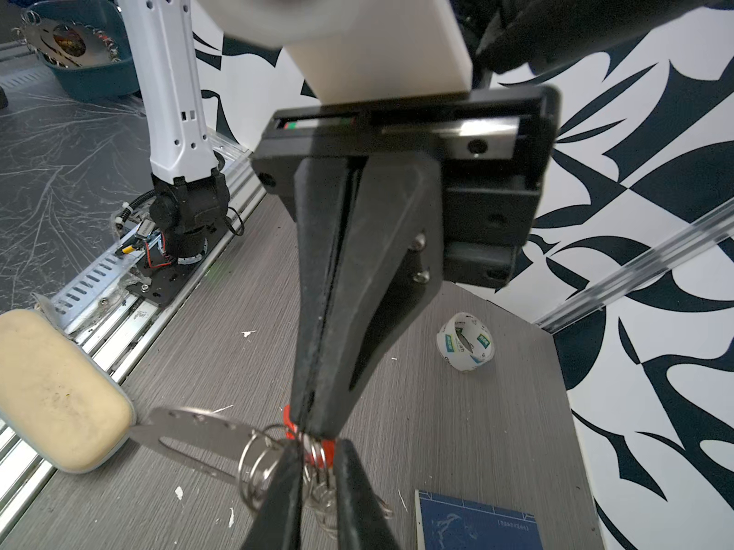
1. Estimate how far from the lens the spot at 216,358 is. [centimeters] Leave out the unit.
39.0
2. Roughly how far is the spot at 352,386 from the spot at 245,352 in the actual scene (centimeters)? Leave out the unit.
36.0
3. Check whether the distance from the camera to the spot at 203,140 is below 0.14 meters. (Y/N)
N
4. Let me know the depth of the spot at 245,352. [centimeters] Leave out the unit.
41.3
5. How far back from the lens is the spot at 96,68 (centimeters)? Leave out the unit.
50.0
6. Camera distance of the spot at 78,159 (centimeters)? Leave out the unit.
45.7
